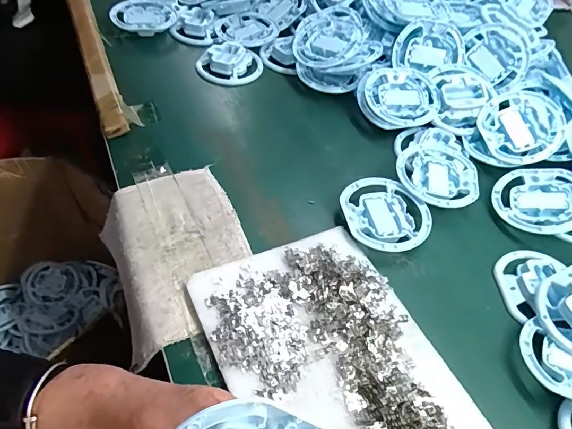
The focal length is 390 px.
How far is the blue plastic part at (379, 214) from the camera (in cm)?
46.1
